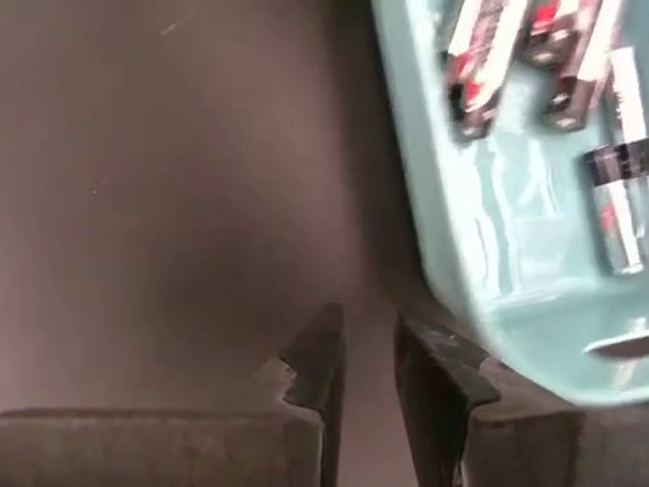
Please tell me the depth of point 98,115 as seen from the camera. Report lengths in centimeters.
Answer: 14.6 cm
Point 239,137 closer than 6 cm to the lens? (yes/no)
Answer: no
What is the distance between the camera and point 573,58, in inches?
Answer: 5.6 in
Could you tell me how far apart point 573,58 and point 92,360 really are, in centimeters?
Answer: 18.7 cm
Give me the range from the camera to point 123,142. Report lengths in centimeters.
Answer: 14.7 cm
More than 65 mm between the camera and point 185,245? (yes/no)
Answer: yes
